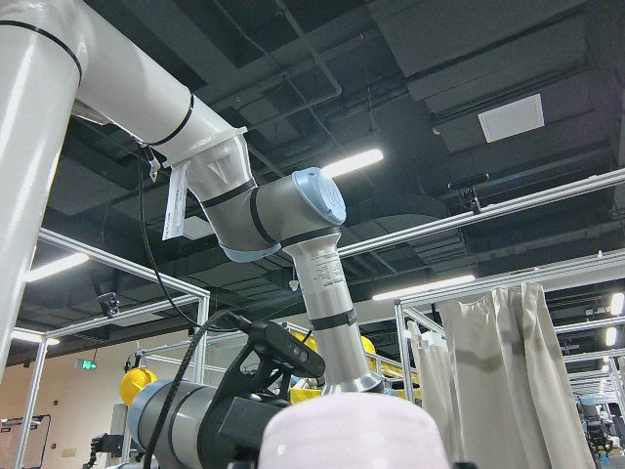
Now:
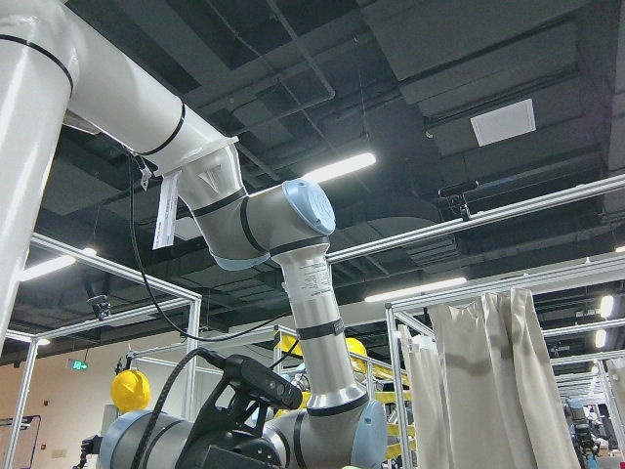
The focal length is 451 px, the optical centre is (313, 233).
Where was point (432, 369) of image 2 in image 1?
[441, 366]
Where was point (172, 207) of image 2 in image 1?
[181, 198]
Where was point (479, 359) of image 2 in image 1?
[489, 354]
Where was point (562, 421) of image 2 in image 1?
[575, 418]
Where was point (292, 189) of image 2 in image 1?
[302, 179]
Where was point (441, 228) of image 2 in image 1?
[450, 222]
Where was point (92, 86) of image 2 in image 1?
[100, 74]
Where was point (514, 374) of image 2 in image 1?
[525, 370]
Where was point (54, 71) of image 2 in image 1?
[62, 58]
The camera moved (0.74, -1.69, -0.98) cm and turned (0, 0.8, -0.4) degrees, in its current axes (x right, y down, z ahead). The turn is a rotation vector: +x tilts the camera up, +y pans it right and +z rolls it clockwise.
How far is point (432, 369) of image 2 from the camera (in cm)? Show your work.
Match in image 1: (441, 366)
Lens distortion: small
Corrected for the turn = (441, 366) rotated by (0, -0.8, 0.4) degrees = (433, 366)
Shift in y = 366 - 369 = -3 px, too small to triangulate
Estimated depth ≈ 222.8 cm
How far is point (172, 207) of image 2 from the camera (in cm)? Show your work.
Match in image 1: (181, 198)
Lens distortion: small
Corrected for the turn = (181, 198) rotated by (0, -0.8, 0.4) degrees = (174, 197)
Shift in y = 197 - 207 = -10 px
Pixels from centre = 197 - 233 = -36 px
Depth = (focal length * move down - pixels from centre * move ahead) / shift = (451 * (-1.69) - (-36) * (-0.98)) / (-10) = (-762.19 - 35.28) / (-10) = -797.47 / (-10) = 79.7 cm
